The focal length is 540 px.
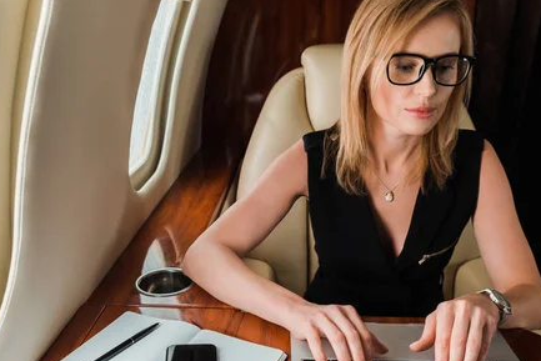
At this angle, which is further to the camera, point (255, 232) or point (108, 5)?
point (255, 232)

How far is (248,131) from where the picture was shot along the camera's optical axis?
7.10 feet

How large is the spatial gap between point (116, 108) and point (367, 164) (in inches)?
22.5

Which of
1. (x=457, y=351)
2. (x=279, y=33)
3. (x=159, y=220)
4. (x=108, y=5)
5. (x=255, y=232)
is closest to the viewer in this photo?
(x=457, y=351)

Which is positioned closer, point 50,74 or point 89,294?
point 50,74

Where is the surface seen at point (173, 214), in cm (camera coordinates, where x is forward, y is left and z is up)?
(161, 29, -10)

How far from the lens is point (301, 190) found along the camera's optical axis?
49.9 inches

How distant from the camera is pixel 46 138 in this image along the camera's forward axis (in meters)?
0.86

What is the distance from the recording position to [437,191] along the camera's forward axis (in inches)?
48.7

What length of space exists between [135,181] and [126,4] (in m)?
0.69

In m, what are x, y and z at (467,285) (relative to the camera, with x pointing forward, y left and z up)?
(1.45, -0.53, -0.28)

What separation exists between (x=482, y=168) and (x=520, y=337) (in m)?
0.44

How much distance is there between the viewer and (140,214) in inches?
58.1

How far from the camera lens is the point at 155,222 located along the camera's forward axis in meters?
1.54

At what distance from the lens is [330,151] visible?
50.0 inches

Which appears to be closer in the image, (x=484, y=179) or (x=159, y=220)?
(x=484, y=179)

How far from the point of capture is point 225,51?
2074 millimetres

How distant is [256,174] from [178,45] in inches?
21.0

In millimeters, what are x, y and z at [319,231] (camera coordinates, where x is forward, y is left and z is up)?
(1268, -114, -120)

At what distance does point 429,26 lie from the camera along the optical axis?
110 cm

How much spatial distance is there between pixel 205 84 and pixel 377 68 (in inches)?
43.3

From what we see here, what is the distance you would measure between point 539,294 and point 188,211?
976 millimetres

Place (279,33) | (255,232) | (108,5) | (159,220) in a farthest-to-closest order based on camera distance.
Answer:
1. (279,33)
2. (159,220)
3. (255,232)
4. (108,5)
